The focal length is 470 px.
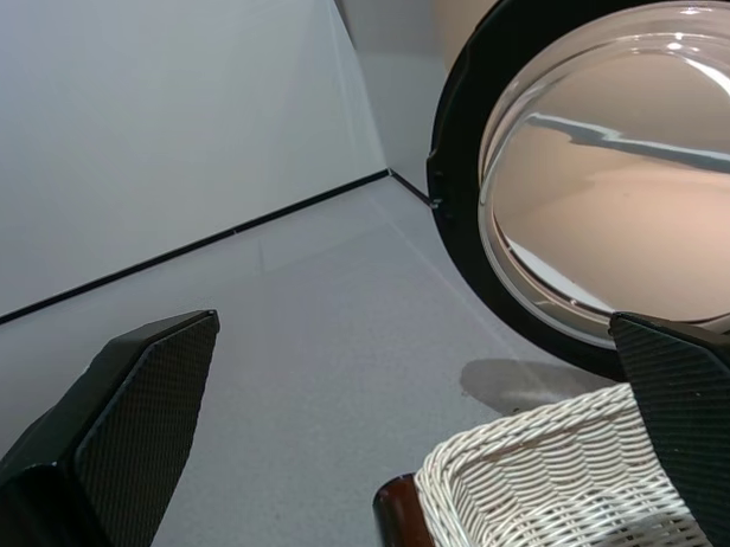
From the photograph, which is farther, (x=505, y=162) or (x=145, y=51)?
(x=145, y=51)

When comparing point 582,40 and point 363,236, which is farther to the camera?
point 363,236

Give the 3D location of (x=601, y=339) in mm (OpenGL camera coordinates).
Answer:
(218, -61, -427)

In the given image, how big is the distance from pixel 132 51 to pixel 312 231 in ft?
2.694

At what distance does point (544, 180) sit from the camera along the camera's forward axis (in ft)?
1.328

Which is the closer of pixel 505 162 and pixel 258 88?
pixel 505 162

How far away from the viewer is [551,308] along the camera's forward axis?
0.453 metres

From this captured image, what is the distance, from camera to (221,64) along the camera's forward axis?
5.158ft

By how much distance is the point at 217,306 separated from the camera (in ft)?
4.586

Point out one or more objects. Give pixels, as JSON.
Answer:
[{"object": "round glass door", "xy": [603, 194]}]

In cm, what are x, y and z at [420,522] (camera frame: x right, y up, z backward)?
(3.4, -15.3, -28.1)

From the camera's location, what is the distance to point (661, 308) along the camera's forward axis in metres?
0.392

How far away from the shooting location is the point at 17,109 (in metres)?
1.511

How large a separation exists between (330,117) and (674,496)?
1.647 metres

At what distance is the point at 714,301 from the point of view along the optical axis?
36.3 cm

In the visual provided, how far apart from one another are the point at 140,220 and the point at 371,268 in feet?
3.315

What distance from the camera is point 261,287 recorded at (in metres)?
1.407

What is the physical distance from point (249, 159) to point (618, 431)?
1.662 meters
